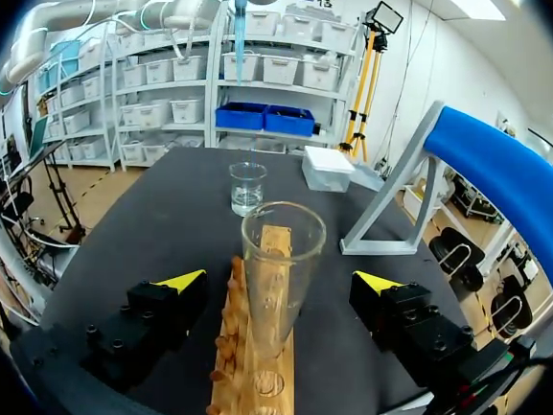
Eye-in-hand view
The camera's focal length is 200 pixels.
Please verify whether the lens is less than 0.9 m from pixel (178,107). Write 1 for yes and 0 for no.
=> 0
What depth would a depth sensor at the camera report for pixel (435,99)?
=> Roughly 1.75 m.
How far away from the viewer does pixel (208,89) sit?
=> Roughly 1.45 m.
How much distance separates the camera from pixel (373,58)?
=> Roughly 1.53 m.
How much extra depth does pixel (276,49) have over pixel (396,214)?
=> Roughly 1.11 m.
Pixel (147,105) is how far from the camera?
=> Roughly 1.39 m.
